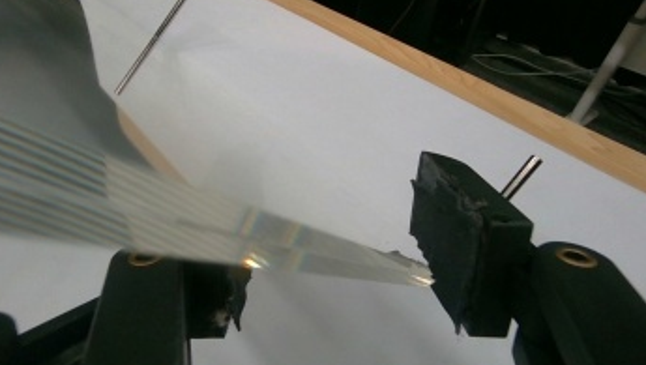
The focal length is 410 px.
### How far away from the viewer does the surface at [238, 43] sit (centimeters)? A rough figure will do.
38 centimeters.

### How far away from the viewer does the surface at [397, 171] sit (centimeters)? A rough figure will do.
27 centimeters.

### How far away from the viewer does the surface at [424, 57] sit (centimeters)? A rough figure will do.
45 centimeters.

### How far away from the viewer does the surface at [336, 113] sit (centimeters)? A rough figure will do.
31 centimeters.

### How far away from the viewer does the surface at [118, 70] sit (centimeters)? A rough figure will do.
32 centimeters.

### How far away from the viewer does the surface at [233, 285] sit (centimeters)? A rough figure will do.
7 centimeters.

